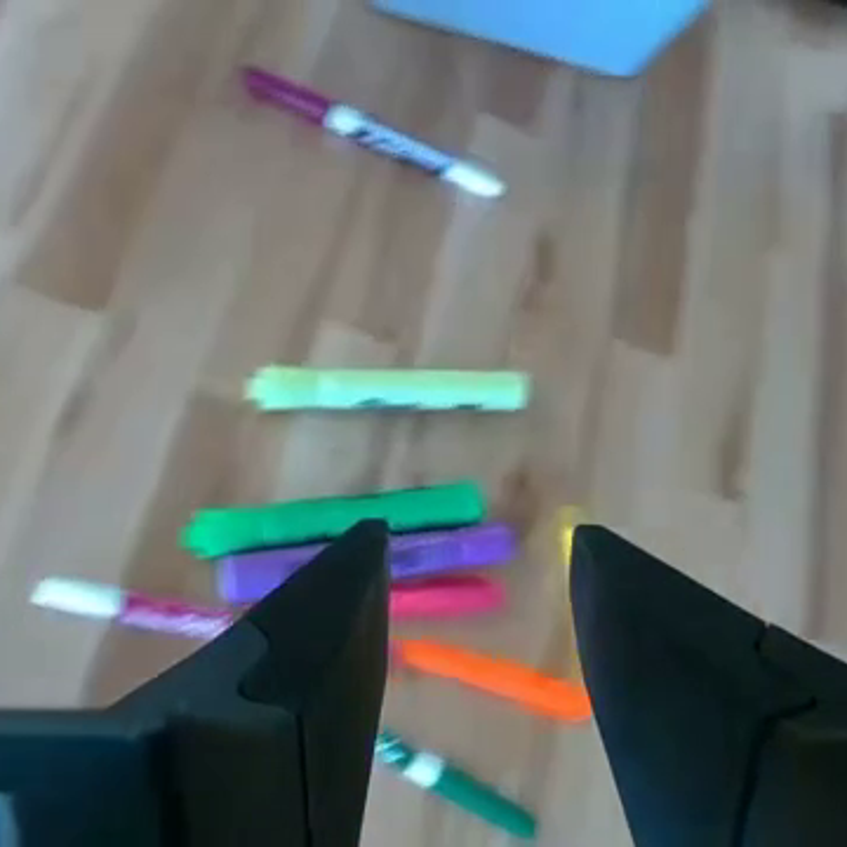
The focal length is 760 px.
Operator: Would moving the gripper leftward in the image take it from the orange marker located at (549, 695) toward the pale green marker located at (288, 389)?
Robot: yes
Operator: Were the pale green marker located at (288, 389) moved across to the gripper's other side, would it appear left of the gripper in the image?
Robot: no
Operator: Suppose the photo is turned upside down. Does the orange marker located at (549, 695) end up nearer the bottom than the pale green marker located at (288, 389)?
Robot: no
